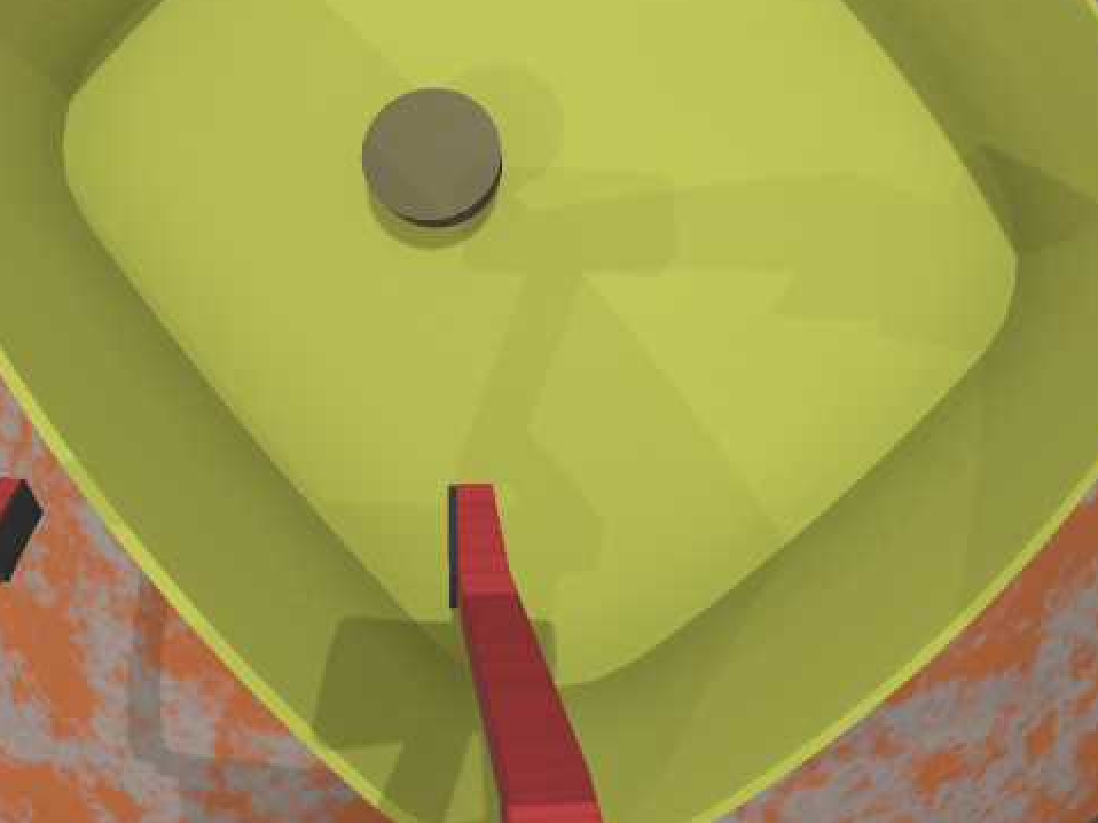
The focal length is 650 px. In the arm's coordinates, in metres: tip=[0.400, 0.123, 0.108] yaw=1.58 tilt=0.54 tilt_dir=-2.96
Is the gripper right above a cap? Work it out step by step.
Cap: at (432, 157)
Spot straight below the gripper: (321, 436)
Gap right in the image ≈ 0.041 m
Gap up in the image ≈ 0.087 m
Image right, in the arm's axes = (cos(yaw), sin(yaw)) = (cos(1.58), sin(1.58)) = (-0.009, 1.000)
Image up, in the arm's axes = (-sin(yaw), cos(yaw)) = (-1.000, -0.009)
Move = gap right × image right + gap up × image up = 0.041 × (-0.009, 1.000) + 0.087 × (-1.000, -0.009) = (-0.087, 0.040) m
Target = tip + move = (0.400, 0.123) + (-0.087, 0.040) = (0.313, 0.163) m
Length of the move = √((-0.087)² + 0.040²) = 0.096 m
Lined up (within 0.02 m)? 0.096 ≥ 0.02, so no
